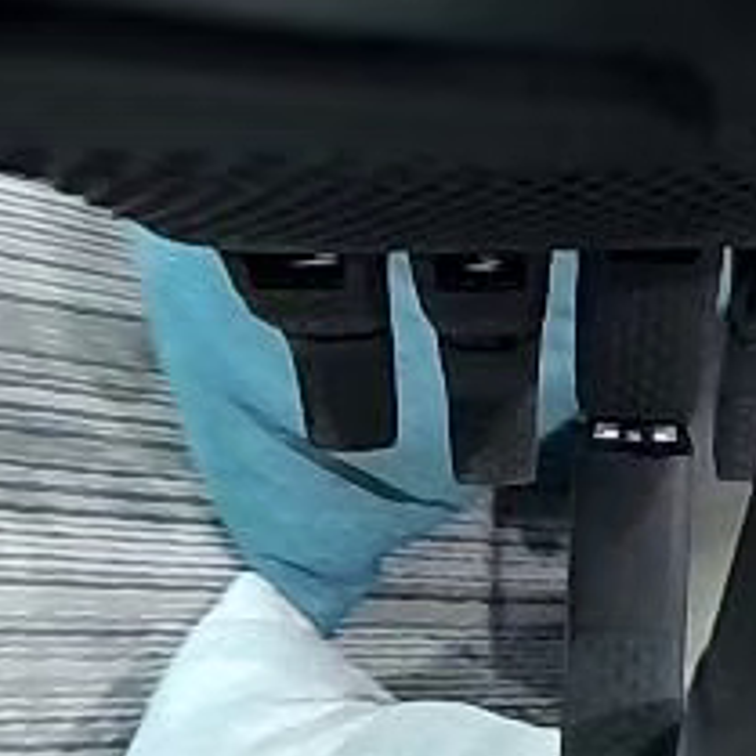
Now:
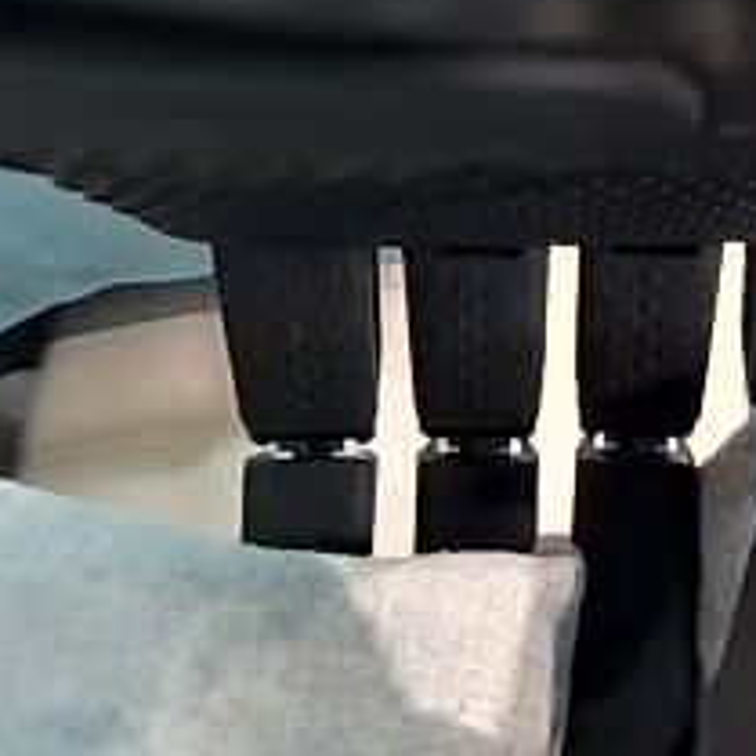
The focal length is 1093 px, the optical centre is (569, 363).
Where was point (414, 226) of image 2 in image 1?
on the gripper
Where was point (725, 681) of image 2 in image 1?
on the gripper
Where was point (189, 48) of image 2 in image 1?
on the gripper
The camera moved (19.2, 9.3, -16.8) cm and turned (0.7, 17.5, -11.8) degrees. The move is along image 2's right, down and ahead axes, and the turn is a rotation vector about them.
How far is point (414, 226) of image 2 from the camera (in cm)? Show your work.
In image 1: it moves with the camera, so can't triangulate
Depth ≈ 10.6 cm
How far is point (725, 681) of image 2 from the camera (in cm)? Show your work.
In image 1: it moves with the camera, so can't triangulate
Depth ≈ 9.6 cm
